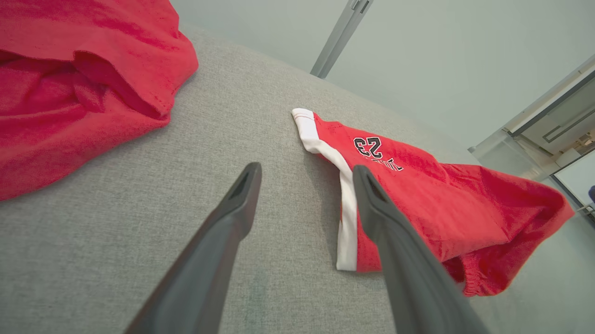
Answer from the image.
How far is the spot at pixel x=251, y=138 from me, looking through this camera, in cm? about 22.3 cm
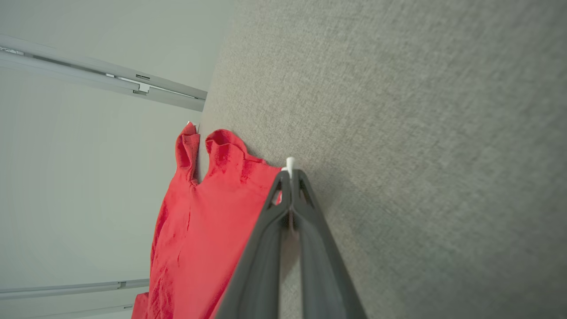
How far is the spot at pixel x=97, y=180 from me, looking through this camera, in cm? about 69.9 cm
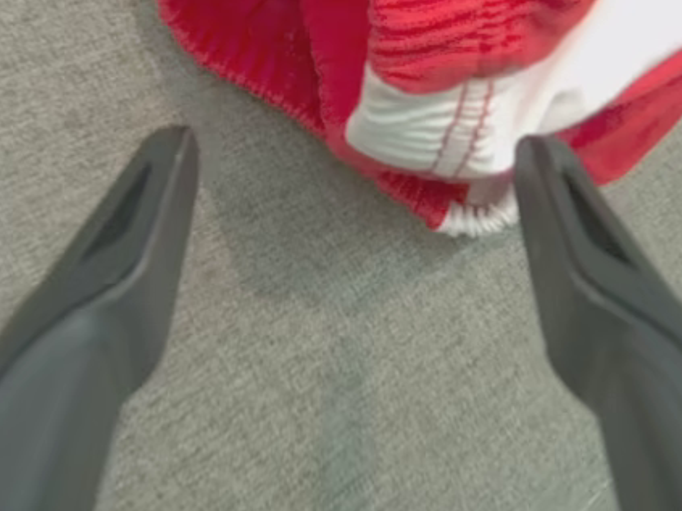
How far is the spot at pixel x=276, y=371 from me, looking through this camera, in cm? about 15.1 cm
